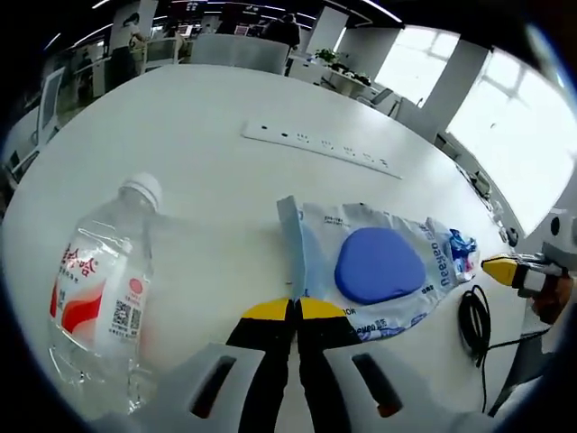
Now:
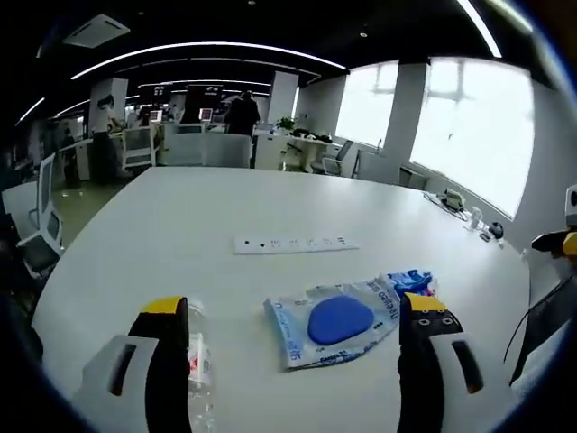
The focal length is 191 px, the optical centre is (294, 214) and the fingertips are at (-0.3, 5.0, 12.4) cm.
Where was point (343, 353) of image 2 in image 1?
[381, 324]
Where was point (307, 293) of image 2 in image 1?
[345, 209]
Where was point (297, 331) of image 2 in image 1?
[319, 268]
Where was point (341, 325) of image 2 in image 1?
[384, 275]
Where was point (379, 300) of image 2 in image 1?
[431, 254]
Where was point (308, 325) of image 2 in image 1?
[338, 262]
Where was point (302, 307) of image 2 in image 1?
[334, 228]
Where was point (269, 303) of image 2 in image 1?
[291, 204]
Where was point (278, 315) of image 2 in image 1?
[301, 228]
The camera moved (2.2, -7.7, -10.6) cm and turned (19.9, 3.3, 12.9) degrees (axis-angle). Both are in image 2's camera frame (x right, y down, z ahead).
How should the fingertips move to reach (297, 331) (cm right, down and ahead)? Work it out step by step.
Same point in image 1: (319, 268)
Lens distortion: noticeable, but triangulation still works here
Corrected for the turn = (319, 268) rotated by (-19.9, -3.3, -12.9) degrees = (333, 342)
Disparity in x = 333 - 297 = 36 px
Pixels from centre = 333 - 294 = 39 px
Depth = (focal length * move right - pixels from centre * move ahead) / disparity = (191 * 2.2 - 39 * (-10.6)) / 36 = (420.2 - (-413.4)) / 36 = 833.6 / 36 = 23.2 cm
Right of the camera: about 0.5 cm
Down from the camera: about 16.4 cm
Offset = (right, down, depth) - fingertips = (0.5, 16.4, 23.2) - (-0.3, 5.0, 12.4) = (0.8, 11.4, 10.8) cm
Would closing now pinch that exact spot? no
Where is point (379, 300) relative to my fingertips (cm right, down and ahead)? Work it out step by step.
Same point in image 1: (431, 254)
Lens distortion: too large to triangulate
Depth: about 27.9 cm
Right of the camera: about 14.5 cm
Down from the camera: about 14.7 cm
Offset = (right, down, depth) - fingertips = (14.5, 14.7, 27.9) - (-0.3, 5.0, 12.4) = (14.8, 9.7, 15.5) cm
Would closing now pinch that exact spot? no
